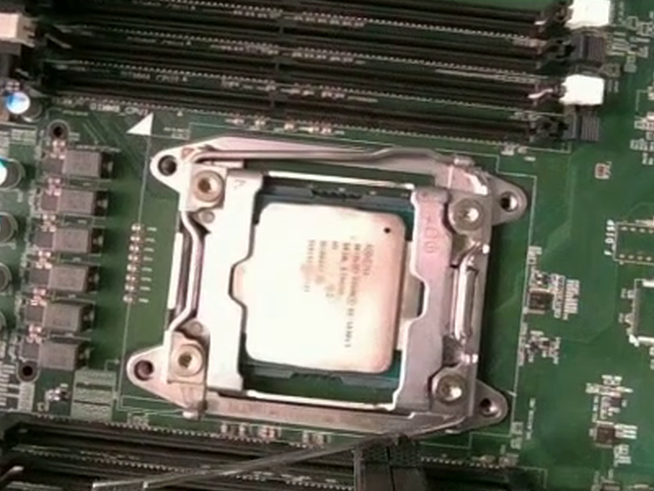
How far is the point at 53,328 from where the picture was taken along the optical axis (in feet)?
0.565

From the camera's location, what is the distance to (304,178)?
173 mm

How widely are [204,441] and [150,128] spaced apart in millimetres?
86

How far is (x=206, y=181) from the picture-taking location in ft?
0.564

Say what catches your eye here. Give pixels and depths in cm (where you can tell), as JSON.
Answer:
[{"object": "thin wire locking lever", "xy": [253, 465]}, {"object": "cpu cover", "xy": [450, 269], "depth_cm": 17.0}]

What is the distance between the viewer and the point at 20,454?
0.175 m

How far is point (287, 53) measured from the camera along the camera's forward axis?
0.175 metres

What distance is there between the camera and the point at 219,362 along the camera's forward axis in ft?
0.562

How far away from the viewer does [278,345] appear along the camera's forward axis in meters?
0.171

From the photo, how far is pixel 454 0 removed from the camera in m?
0.171

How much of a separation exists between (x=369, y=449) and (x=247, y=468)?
3.3 centimetres

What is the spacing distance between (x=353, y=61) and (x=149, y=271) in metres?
0.080

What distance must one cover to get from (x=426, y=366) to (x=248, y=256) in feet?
0.178

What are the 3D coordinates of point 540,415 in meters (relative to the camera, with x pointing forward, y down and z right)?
(0.178, 0.046, 0.058)

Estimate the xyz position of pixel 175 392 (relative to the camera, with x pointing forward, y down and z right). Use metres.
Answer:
(0.177, 0.039, -0.041)
